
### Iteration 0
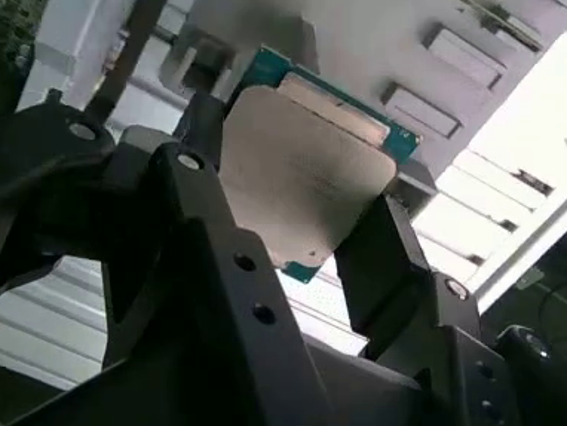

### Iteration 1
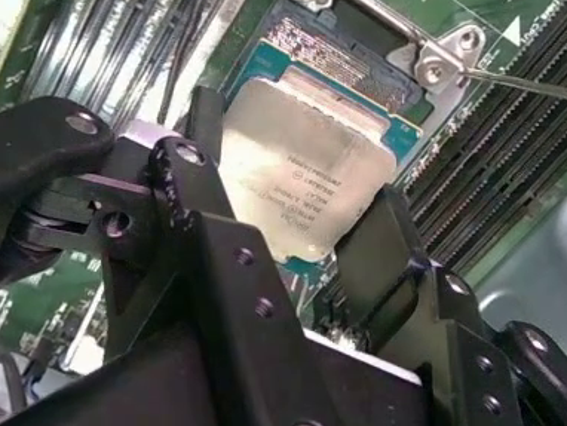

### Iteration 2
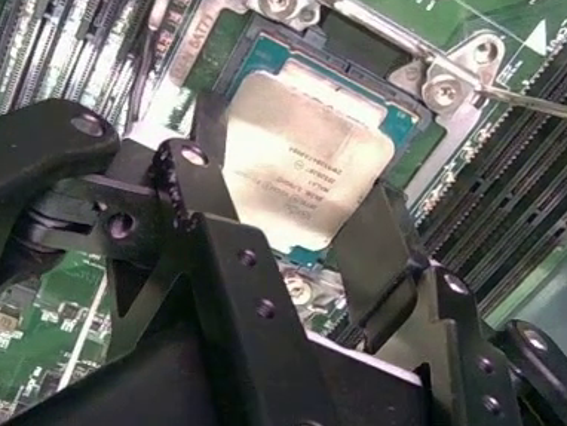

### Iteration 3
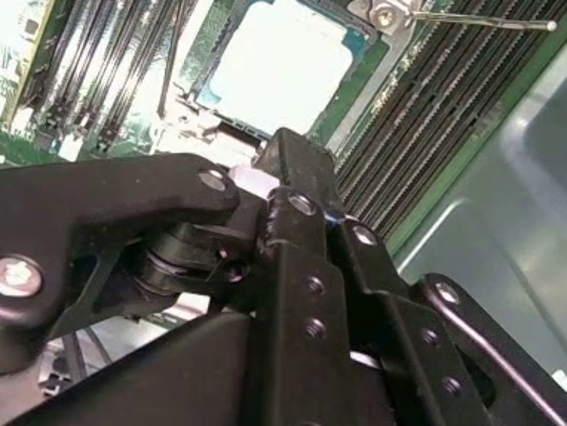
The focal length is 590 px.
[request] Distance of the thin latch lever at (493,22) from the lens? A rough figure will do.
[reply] 216mm.
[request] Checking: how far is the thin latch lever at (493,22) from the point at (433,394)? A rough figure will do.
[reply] 171mm.
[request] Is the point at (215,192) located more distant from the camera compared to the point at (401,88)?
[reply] No.
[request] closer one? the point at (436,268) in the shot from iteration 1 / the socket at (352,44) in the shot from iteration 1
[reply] The point at (436,268) in the shot from iteration 1.
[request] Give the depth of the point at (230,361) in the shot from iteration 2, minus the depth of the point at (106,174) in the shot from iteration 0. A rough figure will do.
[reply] -34mm.
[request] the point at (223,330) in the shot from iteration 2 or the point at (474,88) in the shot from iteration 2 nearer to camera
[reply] The point at (223,330) in the shot from iteration 2.
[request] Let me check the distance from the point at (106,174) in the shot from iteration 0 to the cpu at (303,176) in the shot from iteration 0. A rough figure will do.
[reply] 56mm.
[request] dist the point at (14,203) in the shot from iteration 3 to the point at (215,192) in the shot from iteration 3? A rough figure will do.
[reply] 43mm.
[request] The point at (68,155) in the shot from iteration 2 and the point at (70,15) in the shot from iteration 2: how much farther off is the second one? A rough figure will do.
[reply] 37mm.
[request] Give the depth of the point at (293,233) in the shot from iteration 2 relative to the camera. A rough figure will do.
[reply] 162mm.
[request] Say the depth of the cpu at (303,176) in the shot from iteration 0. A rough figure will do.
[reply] 147mm.
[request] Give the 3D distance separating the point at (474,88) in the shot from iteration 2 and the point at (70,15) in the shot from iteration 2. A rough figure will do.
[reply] 98mm.
